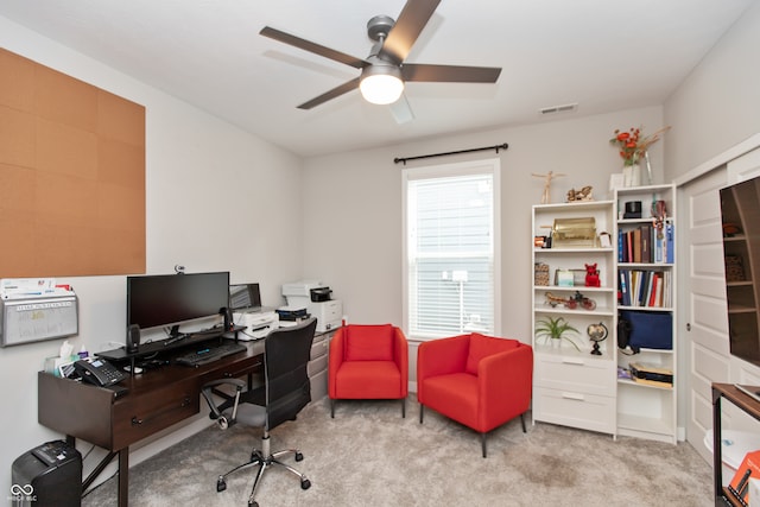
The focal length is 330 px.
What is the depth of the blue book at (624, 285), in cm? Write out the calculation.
Endpoints: (623, 270), (627, 306)
Physical size ~ 30.4 cm
Apparent size = sqrt((627 - 623)**2 + (306 - 270)**2) = 36 px
Depth = focal length * physical size / apparent size = 330 * 30.4 / 36 = 278.7 cm
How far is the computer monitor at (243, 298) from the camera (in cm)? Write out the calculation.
Endpoints: (229, 297), (260, 297)
Physical size ~ 30.2 cm
Apparent size = 260 - 229 = 31 px
Depth = focal length * physical size / apparent size = 330 * 30.2 / 31 = 321.5 cm
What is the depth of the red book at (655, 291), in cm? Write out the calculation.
Endpoints: (656, 272), (654, 307)
Physical size ~ 28.6 cm
Apparent size = sqrt((656 - 654)**2 + (307 - 272)**2) = 35 px
Depth = focal length * physical size / apparent size = 330 * 28.6 / 35 = 269.7 cm
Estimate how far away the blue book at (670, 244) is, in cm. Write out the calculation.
Endpoints: (669, 224), (670, 263)
Physical size ~ 31.0 cm
Apparent size = sqrt((670 - 669)**2 + (263 - 224)**2) = 39 px
Depth = focal length * physical size / apparent size = 330 * 31.0 / 39 = 262.3 cm
